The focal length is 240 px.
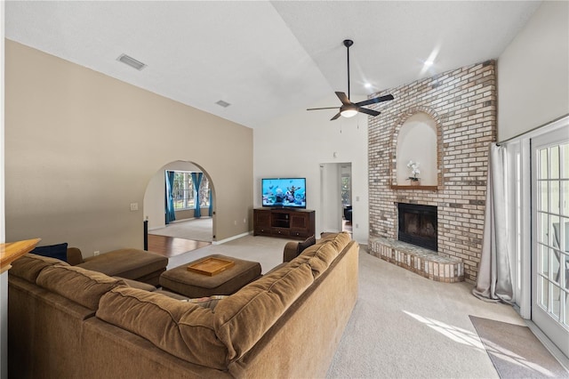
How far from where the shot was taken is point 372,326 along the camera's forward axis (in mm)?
2438

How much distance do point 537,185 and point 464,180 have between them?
1.18m

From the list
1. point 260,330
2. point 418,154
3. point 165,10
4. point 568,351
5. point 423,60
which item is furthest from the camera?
point 418,154

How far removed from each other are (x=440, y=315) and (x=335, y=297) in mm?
1467

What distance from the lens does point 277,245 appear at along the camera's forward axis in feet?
18.9

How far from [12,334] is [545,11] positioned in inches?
197

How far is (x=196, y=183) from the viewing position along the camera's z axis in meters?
10.7

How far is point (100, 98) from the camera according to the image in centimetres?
369

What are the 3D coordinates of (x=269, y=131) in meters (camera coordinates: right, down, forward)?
(-0.42, -1.68, 7.08)

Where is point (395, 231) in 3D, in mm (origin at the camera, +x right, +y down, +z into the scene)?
(2210, 843, 4887)

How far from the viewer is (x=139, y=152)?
4.25 metres

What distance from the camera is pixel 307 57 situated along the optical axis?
14.2 ft

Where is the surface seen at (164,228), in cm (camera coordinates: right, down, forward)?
(-409, 131, 832)

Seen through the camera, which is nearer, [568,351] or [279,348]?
[279,348]

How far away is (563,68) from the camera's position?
6.46ft

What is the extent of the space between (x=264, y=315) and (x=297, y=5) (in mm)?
3351

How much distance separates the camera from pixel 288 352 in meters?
1.23

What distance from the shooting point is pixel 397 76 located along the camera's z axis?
4395mm

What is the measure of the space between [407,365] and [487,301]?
1.80 meters

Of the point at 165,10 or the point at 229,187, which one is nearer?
the point at 165,10

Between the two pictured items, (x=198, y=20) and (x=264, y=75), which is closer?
(x=198, y=20)

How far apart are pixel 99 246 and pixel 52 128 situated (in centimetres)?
179

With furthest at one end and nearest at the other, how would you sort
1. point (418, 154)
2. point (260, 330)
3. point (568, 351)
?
point (418, 154) > point (568, 351) > point (260, 330)
